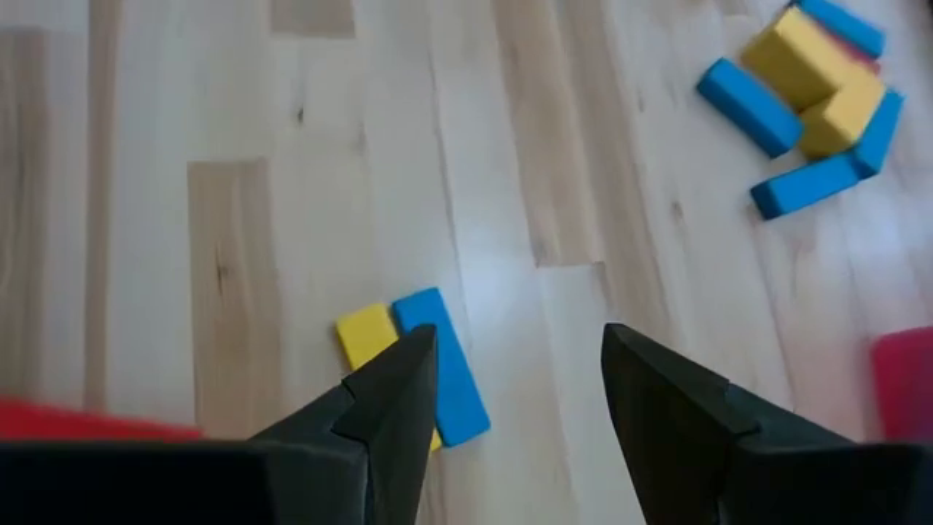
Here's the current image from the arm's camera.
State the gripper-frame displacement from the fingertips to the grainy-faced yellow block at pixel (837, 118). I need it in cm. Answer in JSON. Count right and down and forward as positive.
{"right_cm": 23.0, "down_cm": -3.8, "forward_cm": 22.9}
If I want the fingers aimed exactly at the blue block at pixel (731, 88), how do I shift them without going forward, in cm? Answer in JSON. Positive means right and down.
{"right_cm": 16.2, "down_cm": -5.6}
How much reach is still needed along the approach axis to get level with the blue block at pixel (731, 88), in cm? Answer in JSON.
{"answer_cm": 24.0}
